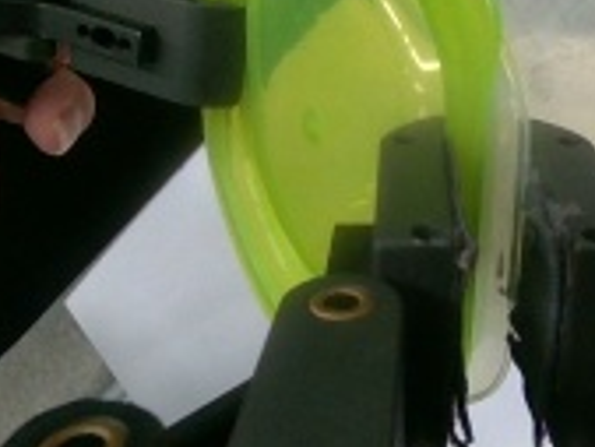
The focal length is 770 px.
pixel 68,26 depth estimate:
17.2 centimetres
sensor-to-pixel 124,276 distance:
56.7 centimetres
pixel 367,336 observed depth:
6.9 centimetres
additional distance pixel 149,392 beyond pixel 255,5:
31.9 centimetres
